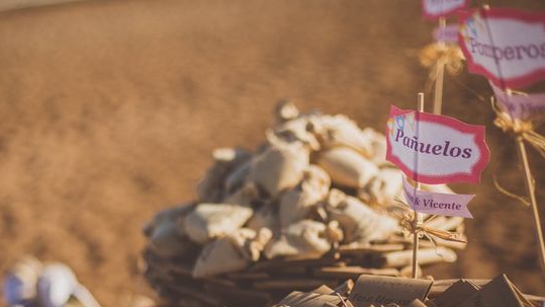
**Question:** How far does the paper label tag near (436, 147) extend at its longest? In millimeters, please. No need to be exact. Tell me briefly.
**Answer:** Approximately 102 millimeters.

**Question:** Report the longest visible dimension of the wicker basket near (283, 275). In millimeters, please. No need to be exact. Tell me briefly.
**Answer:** About 356 millimeters, I think.

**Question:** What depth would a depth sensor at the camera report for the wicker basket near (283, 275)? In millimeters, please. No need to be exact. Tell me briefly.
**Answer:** It's about 1010 millimeters away.

